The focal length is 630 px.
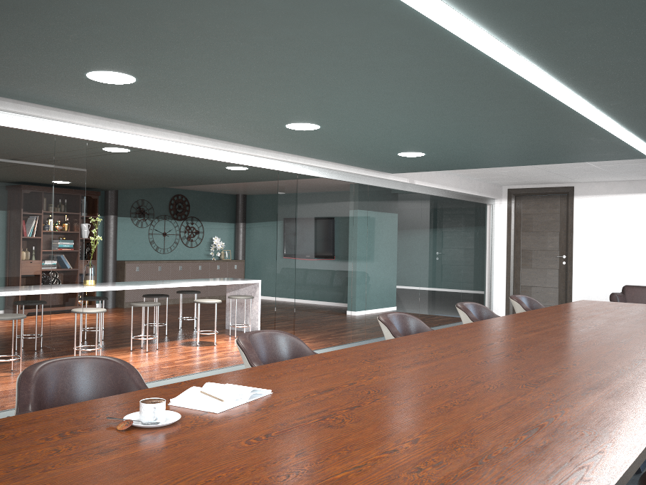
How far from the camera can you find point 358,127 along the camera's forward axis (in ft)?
14.9

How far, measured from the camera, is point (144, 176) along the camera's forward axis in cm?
834

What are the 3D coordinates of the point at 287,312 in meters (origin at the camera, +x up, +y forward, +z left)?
(-0.68, 6.17, 0.35)

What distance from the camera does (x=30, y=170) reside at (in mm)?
4100

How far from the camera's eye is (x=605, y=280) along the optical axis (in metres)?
9.25

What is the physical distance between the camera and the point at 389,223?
7.64 metres

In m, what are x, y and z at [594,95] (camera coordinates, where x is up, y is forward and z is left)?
(0.81, 3.47, -1.50)

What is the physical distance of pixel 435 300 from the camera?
861 centimetres

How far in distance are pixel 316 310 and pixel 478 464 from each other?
5.16 metres

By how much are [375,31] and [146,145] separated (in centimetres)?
276

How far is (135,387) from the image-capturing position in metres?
2.21

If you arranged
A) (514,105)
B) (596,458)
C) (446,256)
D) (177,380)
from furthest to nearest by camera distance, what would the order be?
(446,256) > (177,380) > (514,105) > (596,458)

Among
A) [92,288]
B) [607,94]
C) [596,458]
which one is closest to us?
[596,458]

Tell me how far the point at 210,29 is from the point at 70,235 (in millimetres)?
2359

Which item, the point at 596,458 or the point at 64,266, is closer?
the point at 596,458

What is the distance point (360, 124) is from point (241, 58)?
5.48ft

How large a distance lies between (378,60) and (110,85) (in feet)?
5.03

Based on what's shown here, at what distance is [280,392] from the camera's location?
6.59 feet

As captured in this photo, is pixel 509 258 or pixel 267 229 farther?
pixel 267 229

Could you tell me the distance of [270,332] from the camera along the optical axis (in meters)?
3.05

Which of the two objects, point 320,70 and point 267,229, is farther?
point 267,229

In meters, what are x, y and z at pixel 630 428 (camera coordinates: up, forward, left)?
(-0.50, 1.69, -0.82)

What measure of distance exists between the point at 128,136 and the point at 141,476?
3766 millimetres
